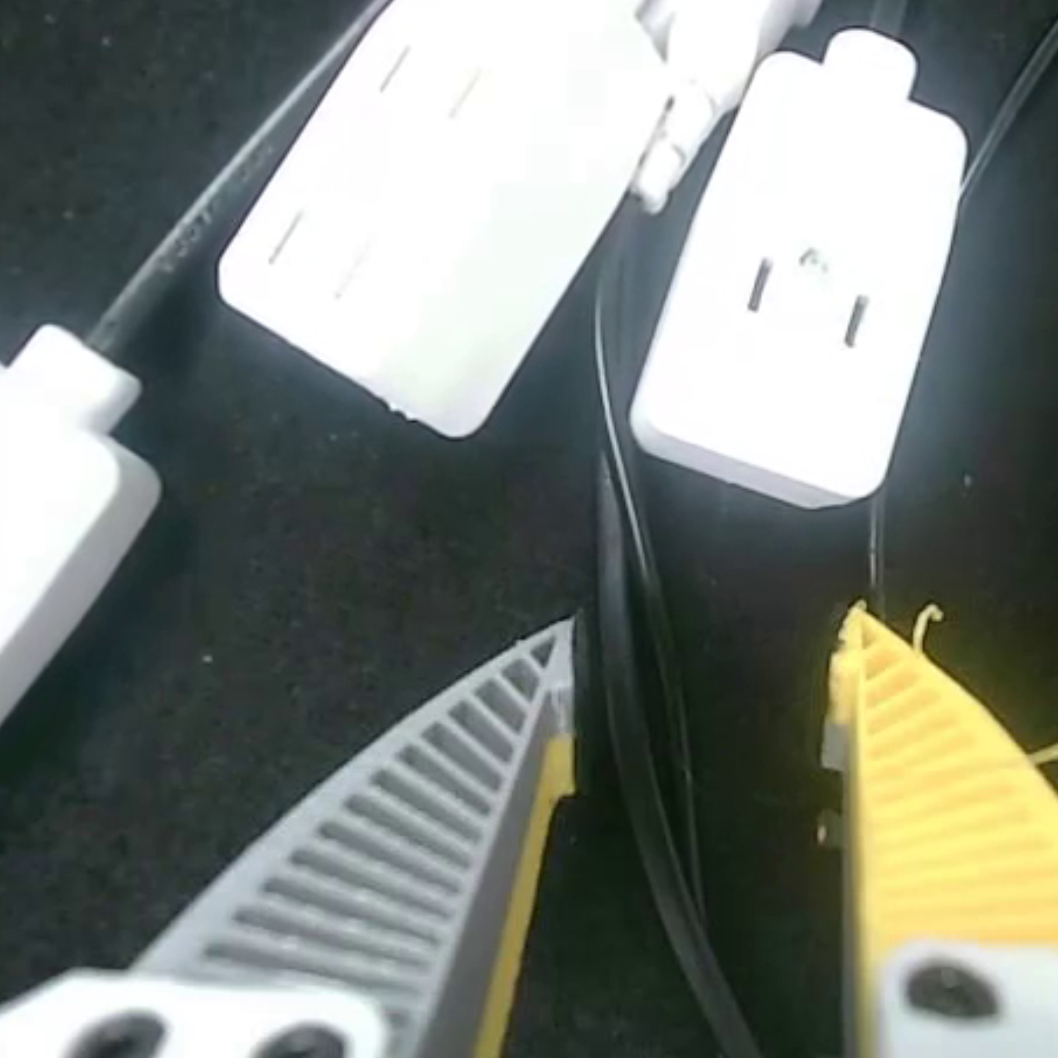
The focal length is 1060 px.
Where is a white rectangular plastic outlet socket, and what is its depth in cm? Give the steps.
Position in the image: (792, 330)
Opposite edges: (744, 485), (888, 40)
Size in the image = sqrt((888 - 744)^2 + (485 - 40)^2) = 468 px
Real size: about 5.8 cm
Depth = focal length * real size / size in the image = 1060 * 5.8 / 468 = 13.1 cm
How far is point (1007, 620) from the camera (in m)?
0.149
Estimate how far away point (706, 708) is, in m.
0.142
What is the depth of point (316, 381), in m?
0.137
